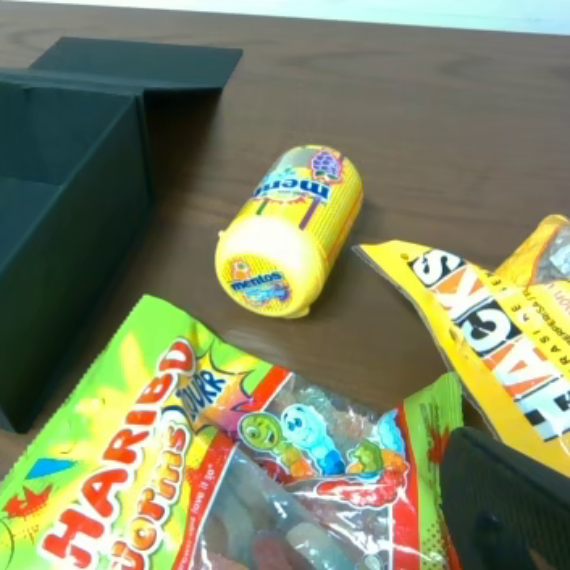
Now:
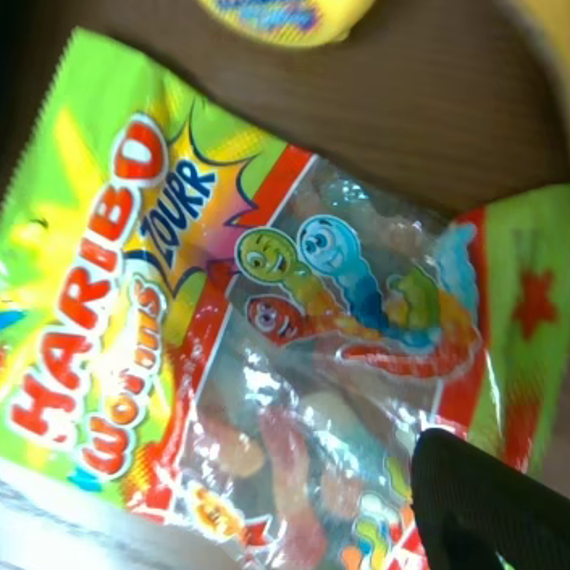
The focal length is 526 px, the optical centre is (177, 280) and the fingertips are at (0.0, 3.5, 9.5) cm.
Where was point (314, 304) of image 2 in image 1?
[295, 467]
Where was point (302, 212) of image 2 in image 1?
[284, 404]
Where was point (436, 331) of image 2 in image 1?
[381, 471]
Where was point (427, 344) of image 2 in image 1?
[376, 476]
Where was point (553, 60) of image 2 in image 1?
[422, 316]
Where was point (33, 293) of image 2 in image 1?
[84, 448]
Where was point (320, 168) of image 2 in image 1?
[296, 380]
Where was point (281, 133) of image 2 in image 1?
[269, 361]
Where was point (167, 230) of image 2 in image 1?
[191, 403]
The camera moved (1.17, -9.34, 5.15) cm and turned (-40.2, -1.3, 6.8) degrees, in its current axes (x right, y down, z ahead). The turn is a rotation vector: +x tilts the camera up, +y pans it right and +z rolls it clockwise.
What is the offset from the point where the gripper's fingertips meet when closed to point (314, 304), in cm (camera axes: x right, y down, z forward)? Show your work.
Same point in image 1: (295, 467)
Lens distortion: small
Corrected for the turn = (295, 467) rotated by (40.2, 1.3, -6.8) degrees = (309, 66)
Shift in y = 66 - 304 = -238 px
Pixels from centre = 66 - 280 = -214 px
Depth = (focal length * move down - pixels from centre * move ahead) / shift = (526 * (-9.34) - (-214) * 5.15) / (-238) = (-4912.84 - (-1102.1)) / (-238) = -3810.74 / (-238) = 16.0 cm
Right of the camera = (x - centre x) * depth / focal length = (314 - 177) * 16.0 / 526 = 4.2 cm
Down from the camera = (y - centre y) * depth / focal length = (304 - 280) * 16.0 / 526 = 0.7 cm
Offset = (right, down, depth) - fingertips = (4.2, 0.7, 16.0) - (0.0, 3.5, 9.5) = (4.2, -2.8, 6.5) cm
Between the fingers? no
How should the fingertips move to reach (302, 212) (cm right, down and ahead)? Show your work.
Same point in image 1: (284, 404)
Lens distortion: small
Corrected for the turn = (284, 404) rotated by (40.2, 1.3, -6.8) degrees = (300, -4)
Shift in y = -4 - 212 = -216 px
Pixels from centre = -4 - 280 = -284 px
Depth = (focal length * move down - pixels from centre * move ahead) / shift = (526 * (-9.34) - (-284) * 5.15) / (-216) = (-4912.84 - (-1462.6)) / (-216) = -3450.24 / (-216) = 16.0 cm
Right of the camera = (x - centre x) * depth / focal length = (302 - 177) * 16.0 / 526 = 3.8 cm
Down from the camera = (y - centre y) * depth / focal length = (212 - 280) * 16.0 / 526 = -2.1 cm
Offset = (right, down, depth) - fingertips = (3.8, -2.1, 16.0) - (0.0, 3.5, 9.5) = (3.8, -5.6, 6.5) cm
Between the fingers? no
